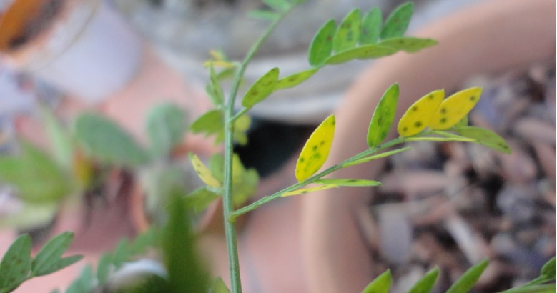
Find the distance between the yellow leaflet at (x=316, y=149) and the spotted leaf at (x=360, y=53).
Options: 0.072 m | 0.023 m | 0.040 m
0.040 m
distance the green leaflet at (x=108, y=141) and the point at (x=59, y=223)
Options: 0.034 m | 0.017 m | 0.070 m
0.070 m
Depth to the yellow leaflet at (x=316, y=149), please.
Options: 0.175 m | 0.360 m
0.175 m
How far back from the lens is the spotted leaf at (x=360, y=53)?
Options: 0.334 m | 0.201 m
0.201 m
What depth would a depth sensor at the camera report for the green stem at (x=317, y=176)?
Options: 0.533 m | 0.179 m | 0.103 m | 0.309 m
0.179 m
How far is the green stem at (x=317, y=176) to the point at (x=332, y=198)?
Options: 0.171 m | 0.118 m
0.118 m
